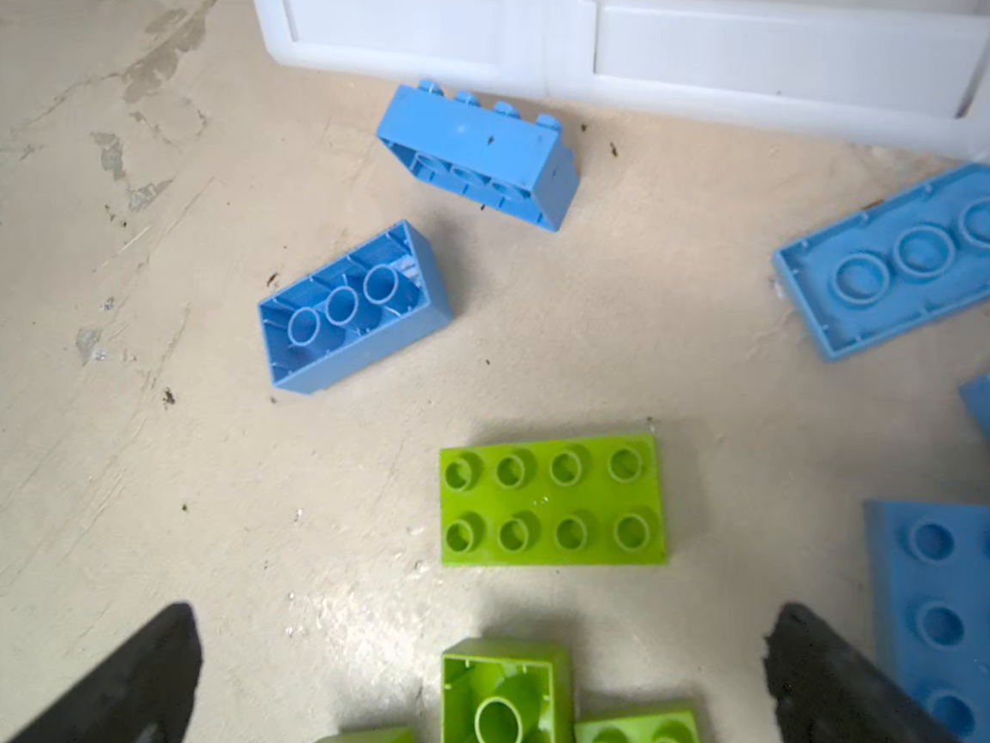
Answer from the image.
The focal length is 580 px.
If you trim the photo inward from its left edge, which gets cut off first, the blue lego at (987, 227) or the studs-up green brick at (560, 502)?
the studs-up green brick
A bar sliding in from the left side of the image would reach which one last, the studs-up green brick at (560, 502) or the blue lego at (987, 227)?
the blue lego
